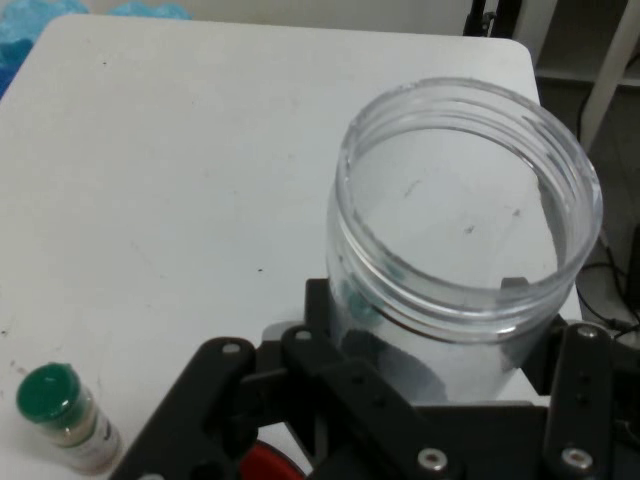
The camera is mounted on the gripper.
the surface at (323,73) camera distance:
704 millimetres
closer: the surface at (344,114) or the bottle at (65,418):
The bottle at (65,418)
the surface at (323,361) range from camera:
131 millimetres
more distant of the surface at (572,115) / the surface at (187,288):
The surface at (572,115)
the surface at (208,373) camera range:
129 millimetres
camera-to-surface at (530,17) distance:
1137 millimetres
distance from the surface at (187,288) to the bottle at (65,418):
178 millimetres
